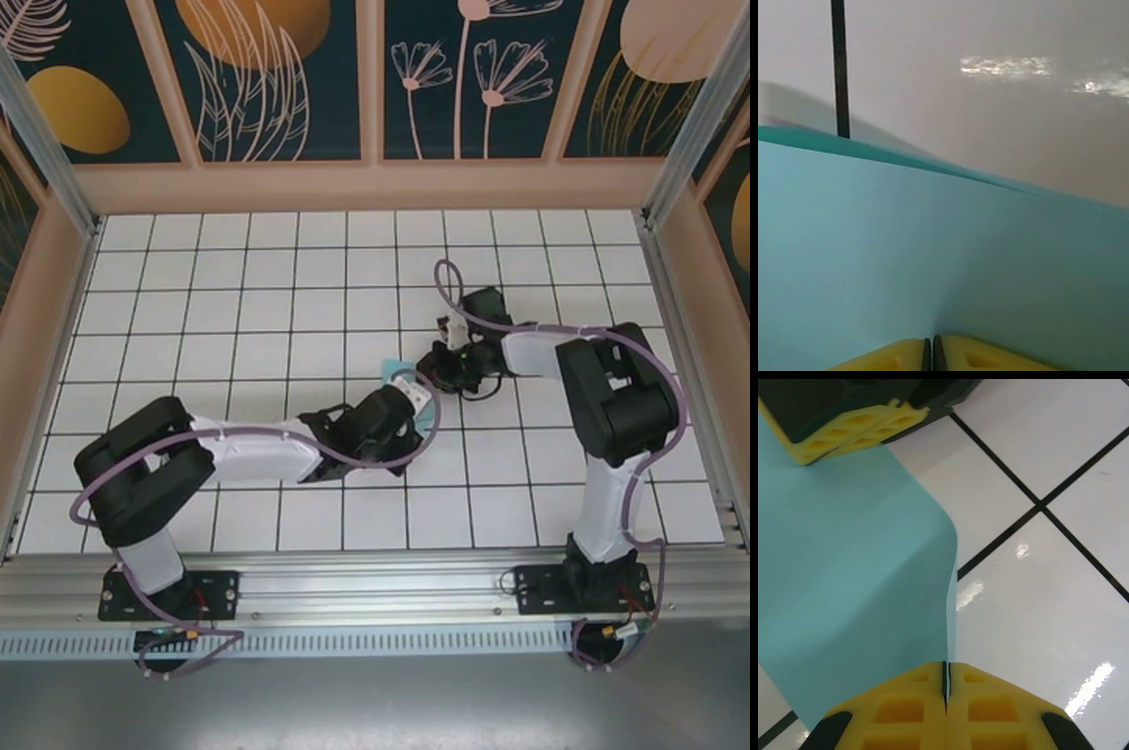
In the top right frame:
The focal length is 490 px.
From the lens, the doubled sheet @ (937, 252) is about 8.6 cm away.
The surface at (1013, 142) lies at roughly 7.3 cm from the camera.
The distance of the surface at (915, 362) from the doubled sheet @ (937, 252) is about 1.9 cm.
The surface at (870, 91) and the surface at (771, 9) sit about 3.5 cm from each other.
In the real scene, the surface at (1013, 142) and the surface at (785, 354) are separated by 9.1 cm, point to point.
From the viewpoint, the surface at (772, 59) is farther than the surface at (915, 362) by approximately 2.9 cm.
